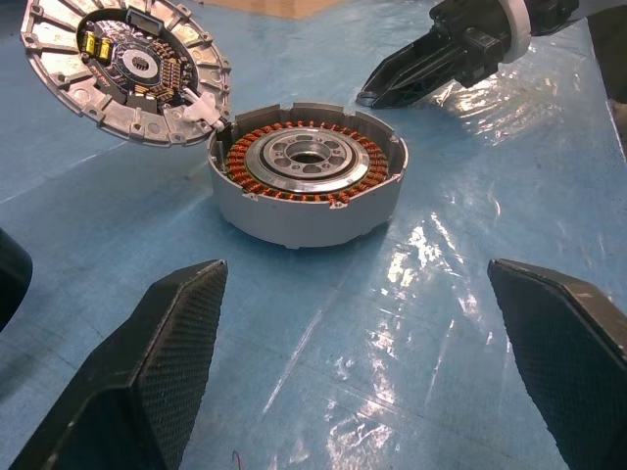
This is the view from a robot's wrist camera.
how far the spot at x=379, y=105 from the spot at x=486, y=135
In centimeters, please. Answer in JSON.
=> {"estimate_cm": 8.4}
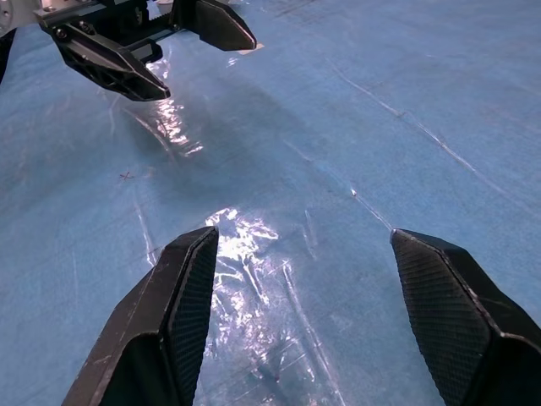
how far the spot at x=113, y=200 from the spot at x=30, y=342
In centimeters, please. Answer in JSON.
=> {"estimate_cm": 9.5}
